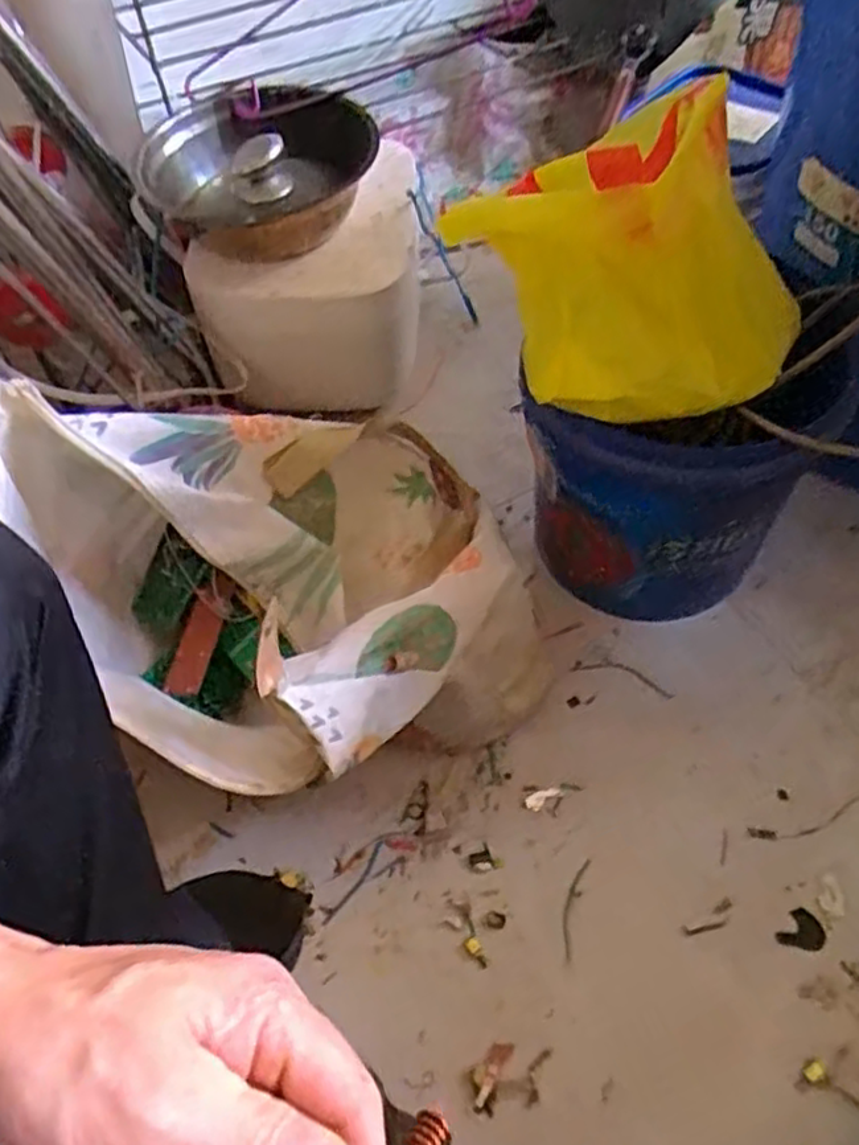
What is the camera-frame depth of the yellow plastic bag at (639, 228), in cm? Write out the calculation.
Opposite edges: (436, 231), (726, 80)
True size across the view ~ 22.7 cm
Apparent size = sqrt((726 - 436)**2 + (231 - 80)**2) = 327 px
Focal length ~ 830 px
Depth = focal length * true size / apparent size = 830 * 22.7 / 327 = 57.6 cm
